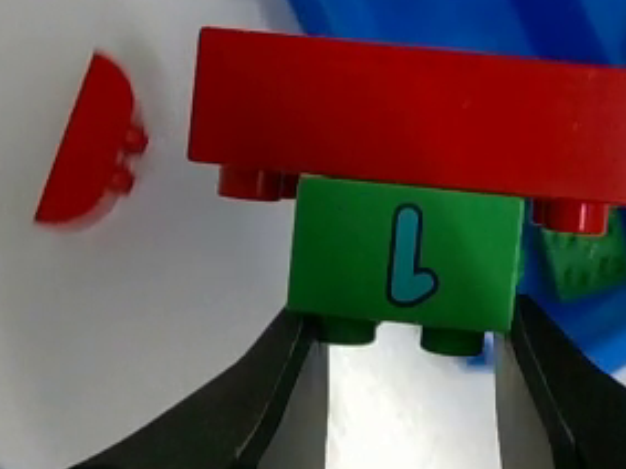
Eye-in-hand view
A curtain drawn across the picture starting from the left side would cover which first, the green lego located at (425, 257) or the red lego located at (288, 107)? The red lego.
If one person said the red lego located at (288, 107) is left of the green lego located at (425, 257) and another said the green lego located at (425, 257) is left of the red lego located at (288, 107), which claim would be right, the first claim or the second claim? The first claim.
